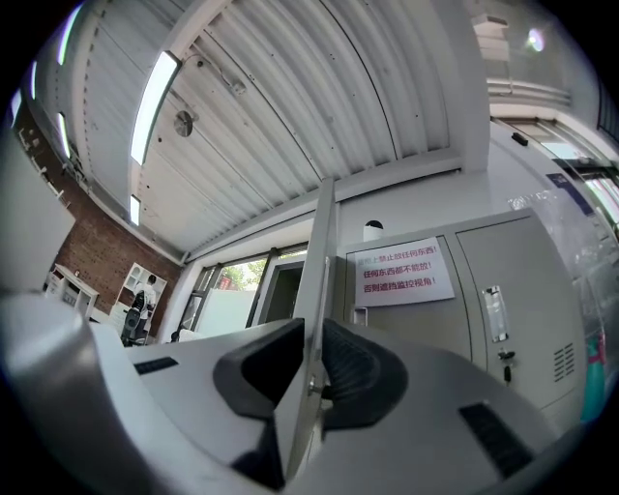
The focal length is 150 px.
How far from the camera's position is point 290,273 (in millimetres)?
576

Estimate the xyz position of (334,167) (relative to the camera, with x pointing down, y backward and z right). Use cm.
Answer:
(-74.7, -125.0, 18.3)

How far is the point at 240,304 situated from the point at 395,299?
204.4 centimetres

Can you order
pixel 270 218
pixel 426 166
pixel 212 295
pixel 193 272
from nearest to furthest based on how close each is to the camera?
pixel 426 166 → pixel 270 218 → pixel 212 295 → pixel 193 272

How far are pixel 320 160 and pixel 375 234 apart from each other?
43.20 inches

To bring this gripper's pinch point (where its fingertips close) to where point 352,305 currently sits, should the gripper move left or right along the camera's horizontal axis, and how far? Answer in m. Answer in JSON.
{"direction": "right", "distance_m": 0.096}

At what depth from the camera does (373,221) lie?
46.8 centimetres

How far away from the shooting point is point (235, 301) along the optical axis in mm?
1902

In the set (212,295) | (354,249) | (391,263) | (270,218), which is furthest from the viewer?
(212,295)

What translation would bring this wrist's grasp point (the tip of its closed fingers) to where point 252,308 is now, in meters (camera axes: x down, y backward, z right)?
(0.601, -1.342, -0.655)

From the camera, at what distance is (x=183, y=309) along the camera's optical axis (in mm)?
2560

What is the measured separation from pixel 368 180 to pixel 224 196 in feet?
5.595

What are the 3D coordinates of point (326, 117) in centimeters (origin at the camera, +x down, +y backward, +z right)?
(-100.4, -89.9, 9.2)

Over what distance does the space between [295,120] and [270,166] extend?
508 mm

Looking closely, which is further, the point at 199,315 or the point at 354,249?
the point at 199,315

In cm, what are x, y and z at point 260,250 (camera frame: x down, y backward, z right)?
(3.7, -206.4, -78.3)

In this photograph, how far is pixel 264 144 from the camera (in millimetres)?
1116

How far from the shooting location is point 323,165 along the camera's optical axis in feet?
4.107

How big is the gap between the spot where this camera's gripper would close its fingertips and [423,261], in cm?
31.5

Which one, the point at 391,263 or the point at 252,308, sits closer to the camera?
the point at 391,263

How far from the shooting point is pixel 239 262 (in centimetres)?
240.5

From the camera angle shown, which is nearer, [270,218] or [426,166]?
[426,166]

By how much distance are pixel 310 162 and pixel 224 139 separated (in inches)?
33.93

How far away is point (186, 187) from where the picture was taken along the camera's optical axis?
5.066 ft

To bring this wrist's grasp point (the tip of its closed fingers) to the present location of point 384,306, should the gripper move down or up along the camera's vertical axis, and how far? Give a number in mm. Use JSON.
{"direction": "down", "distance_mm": 74}

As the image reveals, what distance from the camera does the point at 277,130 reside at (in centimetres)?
100.6

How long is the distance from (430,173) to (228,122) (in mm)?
1757
